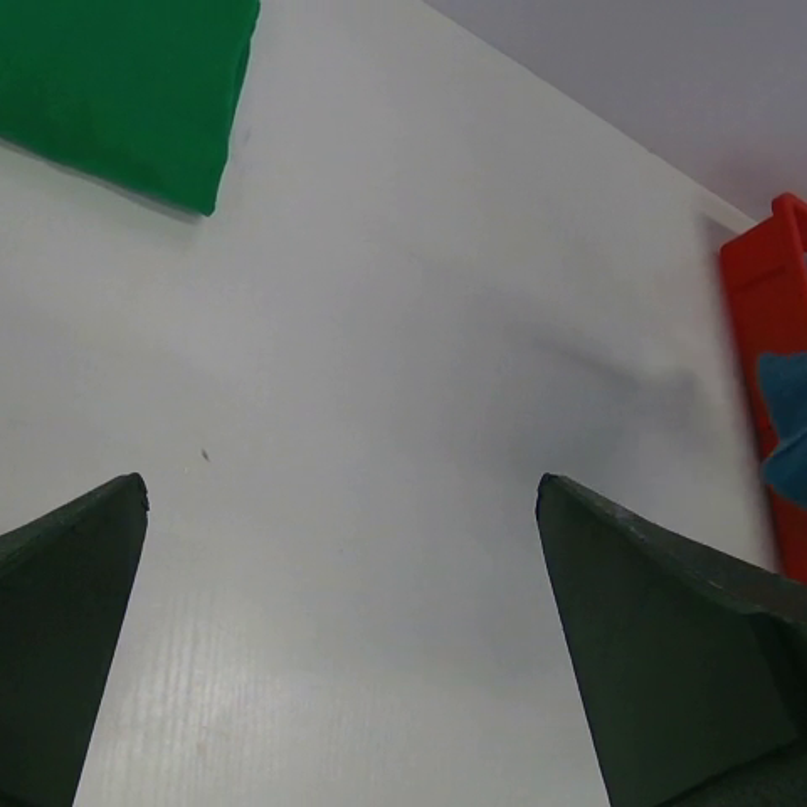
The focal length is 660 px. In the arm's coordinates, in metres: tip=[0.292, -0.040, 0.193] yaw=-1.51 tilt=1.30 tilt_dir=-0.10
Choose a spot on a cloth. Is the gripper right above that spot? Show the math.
Cloth: at (113, 88)
Going straight down, the gripper lands at: (133, 585)
Error right in the image ≈ -0.048 m
Error up in the image ≈ 0.248 m
Image right, in the arm's axes = (cos(yaw), sin(yaw)) = (cos(-1.51), sin(-1.51)) = (0.061, -0.998)
Image up, in the arm's axes = (-sin(yaw), cos(yaw)) = (0.998, 0.061)
Move = error right × image right + error up × image up = -0.048 × (0.061, -0.998) + 0.248 × (0.998, 0.061) = (0.245, 0.063) m
New position = tip + move = (0.292, -0.040) + (0.245, 0.063) = (0.537, 0.023) m
Distance to move = √(0.245² + 0.063²) = 0.253 m
Lined up (within 0.02 m)? 0.253 ≥ 0.02, so no
